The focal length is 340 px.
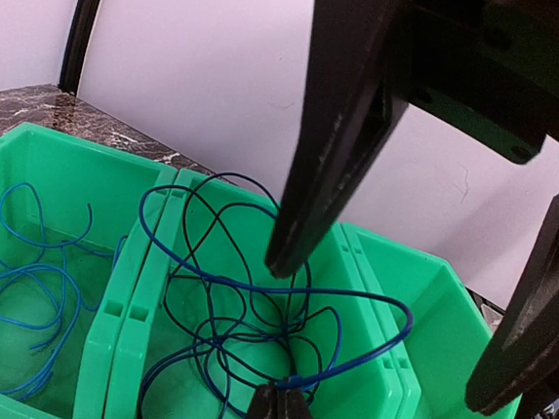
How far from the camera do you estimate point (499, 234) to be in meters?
0.40

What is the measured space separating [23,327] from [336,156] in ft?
0.63

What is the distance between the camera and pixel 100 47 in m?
0.48

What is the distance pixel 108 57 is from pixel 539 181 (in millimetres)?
692

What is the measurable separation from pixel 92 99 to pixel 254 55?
32.0 cm

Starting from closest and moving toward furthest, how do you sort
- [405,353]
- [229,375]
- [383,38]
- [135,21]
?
[383,38] < [405,353] < [229,375] < [135,21]

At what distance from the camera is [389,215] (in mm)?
441

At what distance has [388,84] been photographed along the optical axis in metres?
0.08

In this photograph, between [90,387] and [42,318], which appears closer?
[90,387]

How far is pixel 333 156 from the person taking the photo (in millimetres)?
71

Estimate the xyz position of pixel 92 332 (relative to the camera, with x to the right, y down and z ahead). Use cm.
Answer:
(-6.3, 4.1, 9.5)

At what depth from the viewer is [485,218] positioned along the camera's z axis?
40.0 cm

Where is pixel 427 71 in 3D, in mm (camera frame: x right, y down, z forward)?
(48, -45, 96)

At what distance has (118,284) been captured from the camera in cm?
11.7

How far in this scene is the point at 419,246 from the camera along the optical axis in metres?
0.44

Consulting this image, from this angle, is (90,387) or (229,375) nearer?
(90,387)

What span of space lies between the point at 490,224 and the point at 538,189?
8.6cm

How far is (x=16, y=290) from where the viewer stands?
0.16 m

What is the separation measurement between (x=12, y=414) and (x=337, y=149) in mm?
143

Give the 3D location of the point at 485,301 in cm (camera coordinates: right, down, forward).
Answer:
(31.1, 13.6, 42.6)

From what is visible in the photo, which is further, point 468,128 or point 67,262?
point 67,262

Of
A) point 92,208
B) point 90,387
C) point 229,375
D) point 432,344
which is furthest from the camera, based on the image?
point 432,344

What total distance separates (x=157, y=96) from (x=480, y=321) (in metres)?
0.51
